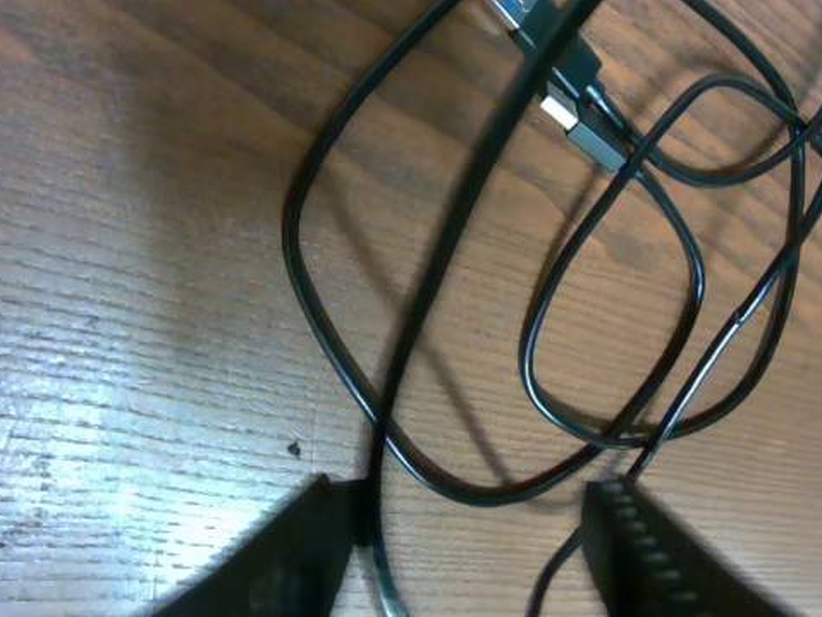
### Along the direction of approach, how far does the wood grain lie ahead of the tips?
4.5cm.

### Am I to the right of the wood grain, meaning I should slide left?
Yes.

